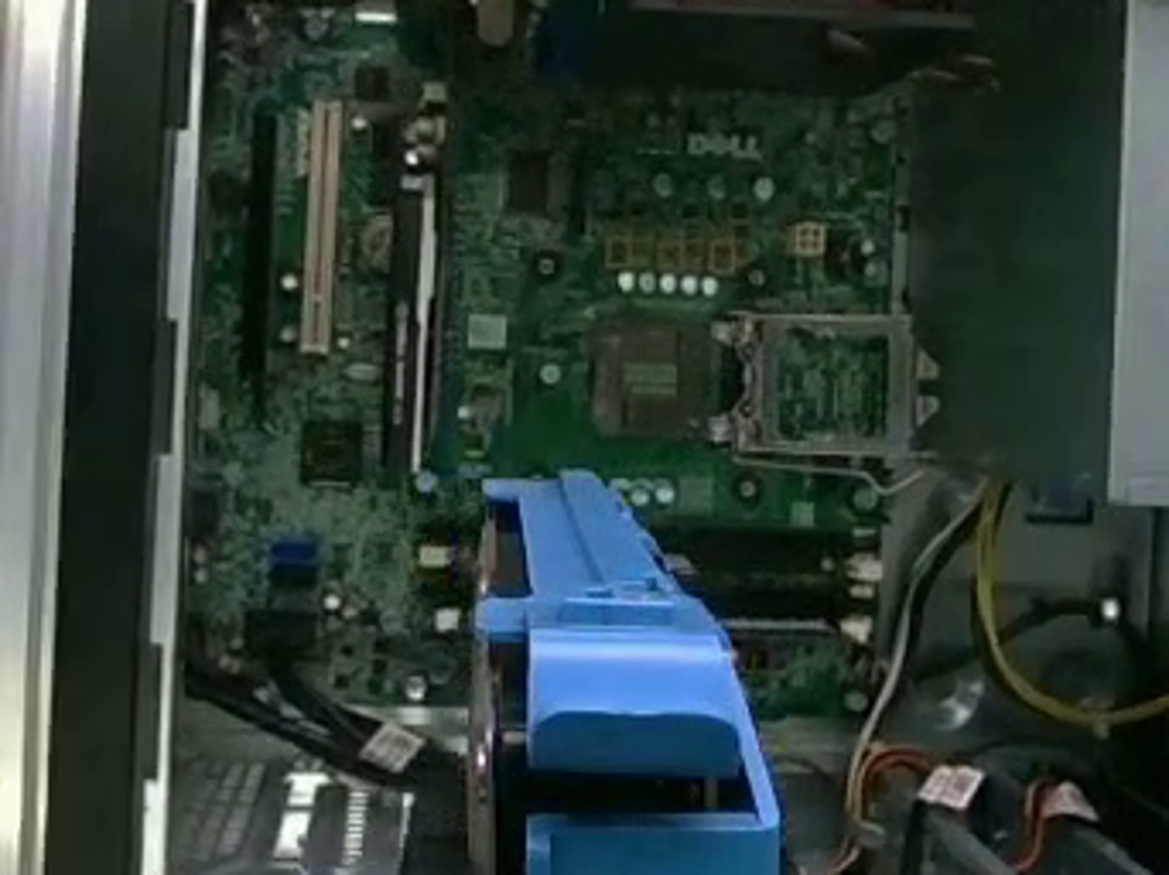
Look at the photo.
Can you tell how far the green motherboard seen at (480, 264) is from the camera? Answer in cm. Around 47.5 centimetres.
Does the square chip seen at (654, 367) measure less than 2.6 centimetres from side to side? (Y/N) N.
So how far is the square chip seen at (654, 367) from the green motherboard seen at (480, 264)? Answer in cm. Roughly 7.1 centimetres in a straight line.
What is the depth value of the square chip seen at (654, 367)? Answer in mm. About 478 millimetres.
